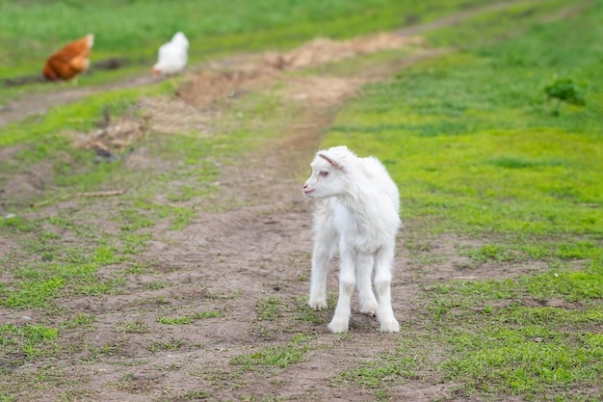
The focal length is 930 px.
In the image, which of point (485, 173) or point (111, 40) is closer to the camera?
point (485, 173)

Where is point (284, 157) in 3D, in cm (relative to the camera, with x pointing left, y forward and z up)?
(28, 1567, 73)

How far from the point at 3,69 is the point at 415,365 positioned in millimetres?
19893

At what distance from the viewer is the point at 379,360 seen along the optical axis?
727 centimetres

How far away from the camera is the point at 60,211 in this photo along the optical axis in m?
12.1

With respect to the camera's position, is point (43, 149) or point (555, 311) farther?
point (43, 149)

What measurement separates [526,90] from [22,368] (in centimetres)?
1645

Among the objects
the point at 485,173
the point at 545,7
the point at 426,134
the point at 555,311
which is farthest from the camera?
the point at 545,7

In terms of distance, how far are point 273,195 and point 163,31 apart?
18772 millimetres

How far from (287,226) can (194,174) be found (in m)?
2.87

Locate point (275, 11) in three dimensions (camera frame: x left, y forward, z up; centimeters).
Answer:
(96, 3525, 716)

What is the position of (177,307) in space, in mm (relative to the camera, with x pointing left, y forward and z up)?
(1164, 8789, -996)

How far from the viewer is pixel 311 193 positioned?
809cm

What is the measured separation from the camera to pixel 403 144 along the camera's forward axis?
1680 cm

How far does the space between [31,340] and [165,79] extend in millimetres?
15544

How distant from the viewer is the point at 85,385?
22.3 feet

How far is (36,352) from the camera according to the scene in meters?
7.50

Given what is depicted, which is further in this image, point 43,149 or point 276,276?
point 43,149

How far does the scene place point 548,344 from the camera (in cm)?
767

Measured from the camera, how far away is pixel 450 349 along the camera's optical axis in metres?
7.59

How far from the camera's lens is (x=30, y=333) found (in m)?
7.91

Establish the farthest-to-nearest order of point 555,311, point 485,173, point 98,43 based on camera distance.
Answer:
point 98,43, point 485,173, point 555,311

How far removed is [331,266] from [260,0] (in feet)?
87.2
